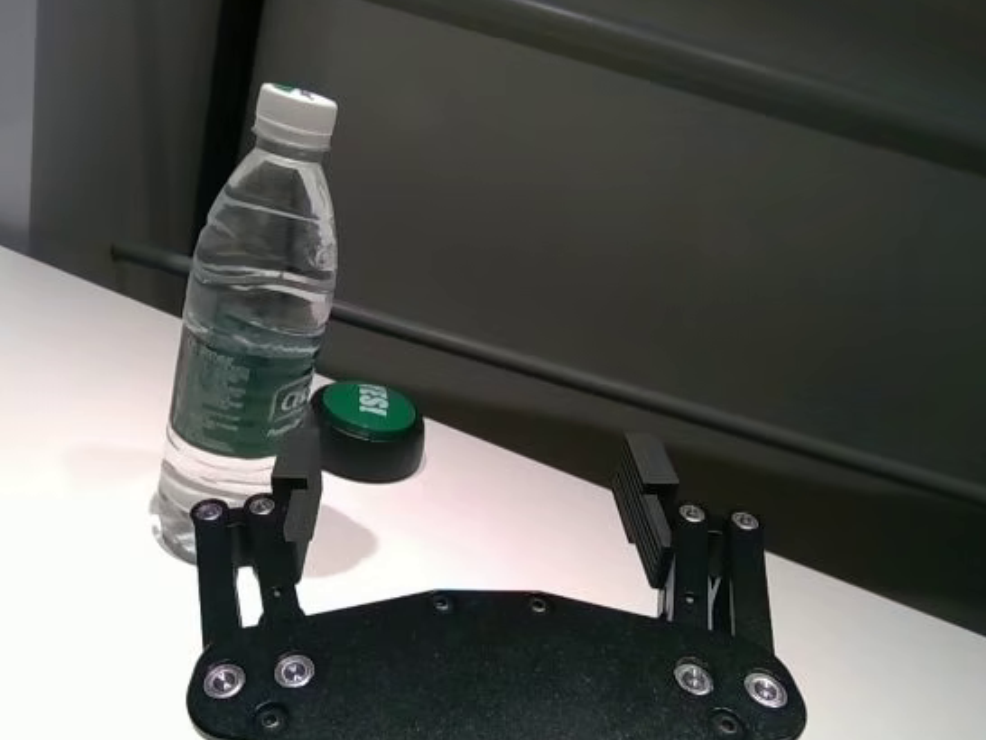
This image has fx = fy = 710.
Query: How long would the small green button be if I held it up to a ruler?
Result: My estimate is 2.4 in.
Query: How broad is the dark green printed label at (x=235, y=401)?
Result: Best guess: 2.2 in.
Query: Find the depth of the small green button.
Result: Its depth is about 18.0 in.
